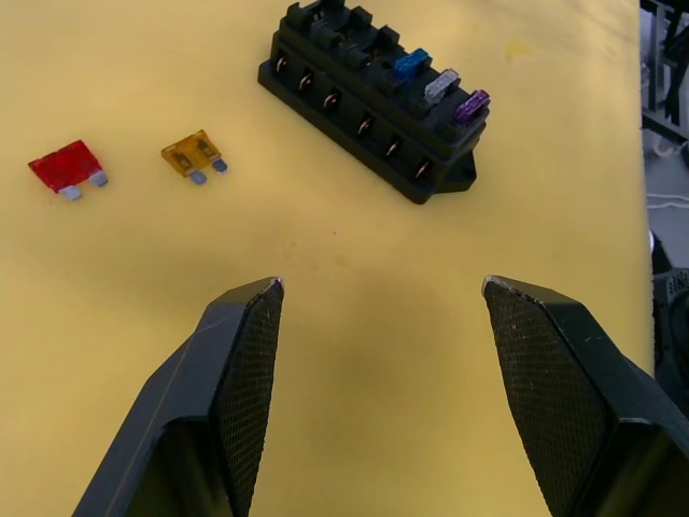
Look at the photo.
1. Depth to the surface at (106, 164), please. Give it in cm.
That's 15.9 cm.
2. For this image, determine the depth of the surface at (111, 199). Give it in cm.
It's about 15.2 cm away.
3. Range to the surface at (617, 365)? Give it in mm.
Roughly 60 mm.
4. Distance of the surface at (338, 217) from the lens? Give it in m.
Roughly 0.170 m.
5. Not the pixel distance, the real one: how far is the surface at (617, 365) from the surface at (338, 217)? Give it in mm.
My estimate is 122 mm.
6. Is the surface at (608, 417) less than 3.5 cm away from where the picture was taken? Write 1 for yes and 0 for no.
0
